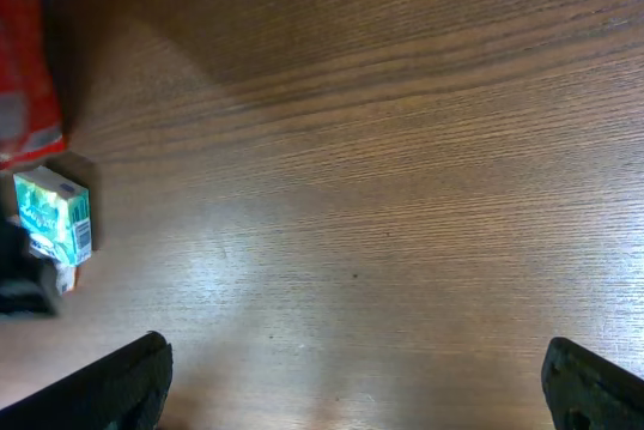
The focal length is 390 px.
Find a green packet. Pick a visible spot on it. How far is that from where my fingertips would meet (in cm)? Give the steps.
Where the fingertips would meet: at (354, 356), depth: about 9.5 cm
Green packet: at (52, 198), depth: about 31.4 cm
Forward = object depth - fingertip depth = 31.4 - 9.5 = 21.9 cm
Right of the fingertips: about -24.8 cm
Down from the fingertips: about -4.7 cm
Distance = sqrt(forward^2 + right^2 + down^2) = sqrt(21.9^2 + (-24.8)^2 + (-4.7)^2) = 33.4 cm
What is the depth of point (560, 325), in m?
0.242
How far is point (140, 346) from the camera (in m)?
0.084
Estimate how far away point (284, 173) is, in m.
0.263
